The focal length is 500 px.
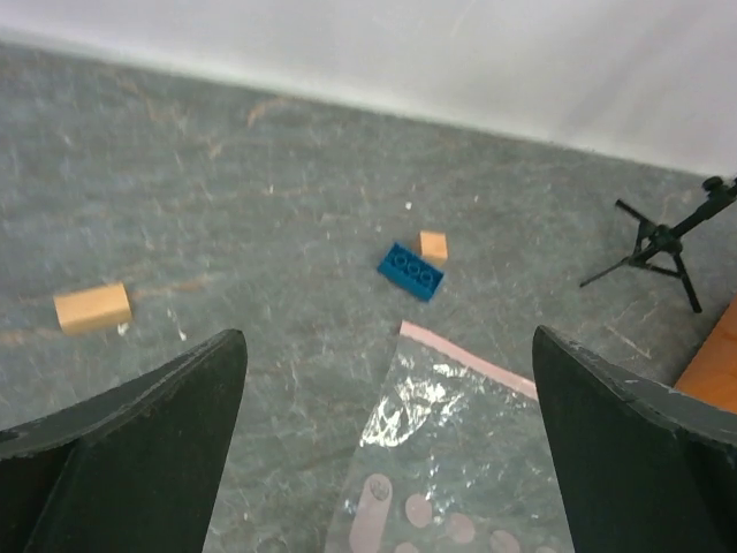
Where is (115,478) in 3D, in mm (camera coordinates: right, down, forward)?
(-41, 33, 81)

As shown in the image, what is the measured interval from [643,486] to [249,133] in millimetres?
556

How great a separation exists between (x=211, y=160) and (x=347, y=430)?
1.025ft

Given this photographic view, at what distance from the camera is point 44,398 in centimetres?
38.4

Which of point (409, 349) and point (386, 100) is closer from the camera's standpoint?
point (409, 349)

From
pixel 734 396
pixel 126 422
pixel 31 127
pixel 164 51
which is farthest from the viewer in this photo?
pixel 164 51

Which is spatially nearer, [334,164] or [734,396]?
[734,396]

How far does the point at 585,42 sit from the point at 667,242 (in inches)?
10.67

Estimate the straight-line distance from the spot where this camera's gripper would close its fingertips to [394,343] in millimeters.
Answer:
345

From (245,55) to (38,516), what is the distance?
0.616 m

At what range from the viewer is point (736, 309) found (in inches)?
23.22

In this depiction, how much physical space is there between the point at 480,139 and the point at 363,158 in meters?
0.188

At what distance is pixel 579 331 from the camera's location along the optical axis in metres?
0.566

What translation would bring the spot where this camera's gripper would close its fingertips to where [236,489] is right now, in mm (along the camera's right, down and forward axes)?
(-107, 146, 240)

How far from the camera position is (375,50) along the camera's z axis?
0.603m

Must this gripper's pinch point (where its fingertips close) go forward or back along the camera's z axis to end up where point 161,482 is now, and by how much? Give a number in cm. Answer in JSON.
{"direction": "back", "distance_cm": 5.2}

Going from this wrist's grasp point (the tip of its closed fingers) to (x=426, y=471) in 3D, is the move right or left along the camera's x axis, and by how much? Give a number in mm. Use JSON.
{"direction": "right", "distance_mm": 46}

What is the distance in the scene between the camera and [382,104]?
0.658 metres

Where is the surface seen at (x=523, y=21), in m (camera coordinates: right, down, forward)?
(0.185, -0.305, 0.583)

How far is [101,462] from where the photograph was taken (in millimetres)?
78

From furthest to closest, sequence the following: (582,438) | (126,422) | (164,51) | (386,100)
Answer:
(386,100), (164,51), (582,438), (126,422)

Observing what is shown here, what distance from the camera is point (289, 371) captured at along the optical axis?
44.6 cm

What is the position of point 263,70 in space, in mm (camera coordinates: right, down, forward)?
(-128, -250, 612)

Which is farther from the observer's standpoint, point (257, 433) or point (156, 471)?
point (257, 433)

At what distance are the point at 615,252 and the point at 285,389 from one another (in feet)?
1.563

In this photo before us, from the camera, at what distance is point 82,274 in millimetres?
437

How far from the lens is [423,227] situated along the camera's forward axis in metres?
0.575
